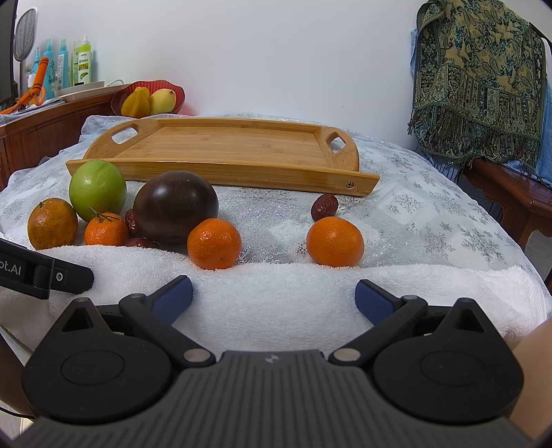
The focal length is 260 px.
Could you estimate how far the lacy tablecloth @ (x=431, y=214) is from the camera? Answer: About 0.262 metres.
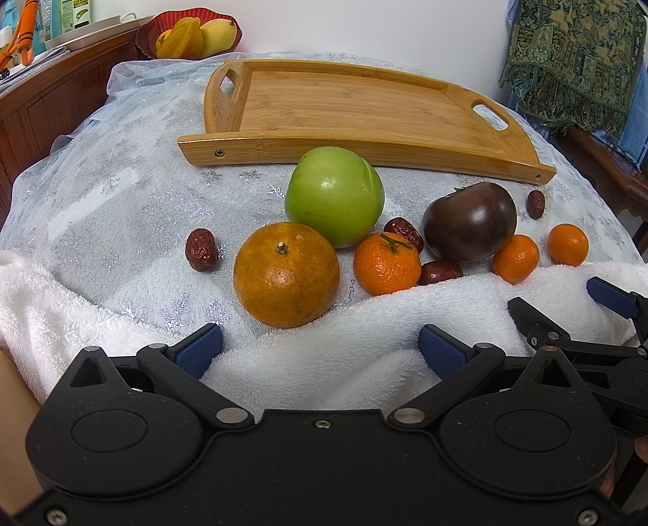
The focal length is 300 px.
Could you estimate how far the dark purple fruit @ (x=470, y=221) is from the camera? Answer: About 0.163 metres.
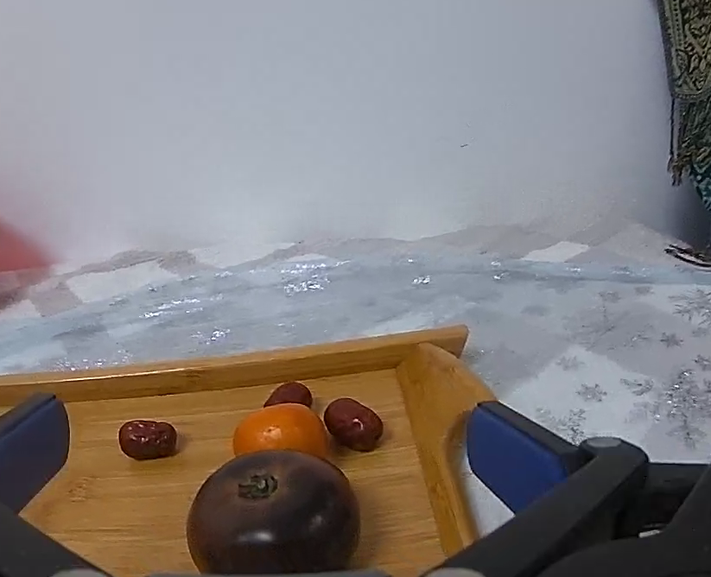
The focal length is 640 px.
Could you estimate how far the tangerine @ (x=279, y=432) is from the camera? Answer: About 0.273 metres.
